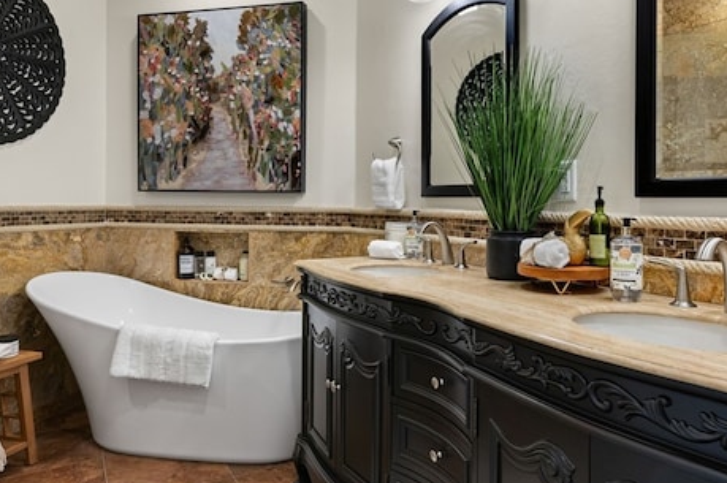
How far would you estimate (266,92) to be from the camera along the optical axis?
110 inches

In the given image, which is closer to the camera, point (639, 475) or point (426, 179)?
point (639, 475)

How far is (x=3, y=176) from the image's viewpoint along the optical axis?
2673 millimetres

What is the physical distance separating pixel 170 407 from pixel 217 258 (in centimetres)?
91

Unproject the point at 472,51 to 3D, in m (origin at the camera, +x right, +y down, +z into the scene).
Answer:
(0.43, -0.75, 2.05)

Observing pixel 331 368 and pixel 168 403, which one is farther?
pixel 168 403

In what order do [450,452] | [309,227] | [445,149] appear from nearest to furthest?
1. [450,452]
2. [445,149]
3. [309,227]

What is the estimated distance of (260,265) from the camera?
9.44ft

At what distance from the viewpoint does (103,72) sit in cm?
311

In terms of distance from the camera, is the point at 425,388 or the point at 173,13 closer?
the point at 425,388

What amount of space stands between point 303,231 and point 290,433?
977 mm

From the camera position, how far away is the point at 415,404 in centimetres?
143

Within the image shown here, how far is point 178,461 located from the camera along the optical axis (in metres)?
2.42

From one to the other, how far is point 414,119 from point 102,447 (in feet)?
6.80

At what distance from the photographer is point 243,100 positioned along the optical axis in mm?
2843

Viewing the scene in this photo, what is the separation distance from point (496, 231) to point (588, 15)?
74 cm

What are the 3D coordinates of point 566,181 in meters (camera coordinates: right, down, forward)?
(0.66, -0.20, 1.69)

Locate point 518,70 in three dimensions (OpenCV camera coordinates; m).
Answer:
(0.55, -0.61, 1.82)

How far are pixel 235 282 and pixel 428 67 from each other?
1552mm

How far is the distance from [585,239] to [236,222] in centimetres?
192

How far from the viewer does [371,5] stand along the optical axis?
257 cm

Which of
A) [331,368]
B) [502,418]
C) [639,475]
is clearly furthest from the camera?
[331,368]

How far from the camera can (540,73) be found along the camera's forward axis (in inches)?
69.8
